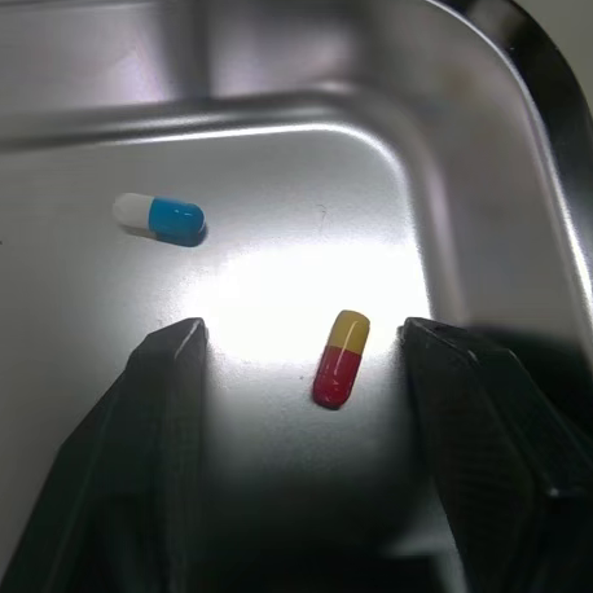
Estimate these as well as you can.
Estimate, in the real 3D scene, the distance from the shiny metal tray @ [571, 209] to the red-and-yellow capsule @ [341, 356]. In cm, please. 4.8
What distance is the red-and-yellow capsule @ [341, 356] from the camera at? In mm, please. 100
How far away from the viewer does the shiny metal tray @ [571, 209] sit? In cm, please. 8.7
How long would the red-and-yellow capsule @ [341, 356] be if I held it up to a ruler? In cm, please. 2.0
